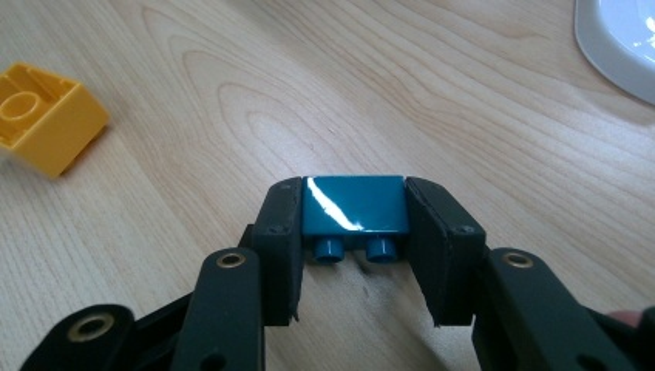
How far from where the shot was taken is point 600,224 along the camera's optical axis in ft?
0.364

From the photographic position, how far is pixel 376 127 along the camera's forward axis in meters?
0.133

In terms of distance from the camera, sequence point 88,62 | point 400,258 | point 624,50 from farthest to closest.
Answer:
point 88,62 → point 624,50 → point 400,258

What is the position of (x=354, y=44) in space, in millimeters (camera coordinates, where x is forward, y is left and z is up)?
(157, -13, 66)

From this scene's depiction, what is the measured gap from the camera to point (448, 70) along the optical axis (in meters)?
0.148

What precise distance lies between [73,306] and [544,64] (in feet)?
0.664

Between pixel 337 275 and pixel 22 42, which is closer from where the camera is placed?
pixel 337 275

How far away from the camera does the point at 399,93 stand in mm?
142

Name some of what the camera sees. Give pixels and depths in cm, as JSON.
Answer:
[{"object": "teal brick", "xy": [356, 203], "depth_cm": 8.9}]

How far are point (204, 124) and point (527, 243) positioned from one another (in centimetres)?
12.6

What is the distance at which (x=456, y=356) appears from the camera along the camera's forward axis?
93 millimetres

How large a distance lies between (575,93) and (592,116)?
0.013 metres

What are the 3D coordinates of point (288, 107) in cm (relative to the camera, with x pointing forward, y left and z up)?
(14.0, 1.6, 3.2)

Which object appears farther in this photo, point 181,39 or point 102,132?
point 181,39

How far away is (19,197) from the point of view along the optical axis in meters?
0.122

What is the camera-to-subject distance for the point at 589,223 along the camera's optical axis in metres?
0.111

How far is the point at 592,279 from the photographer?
0.336ft

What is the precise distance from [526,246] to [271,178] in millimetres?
89
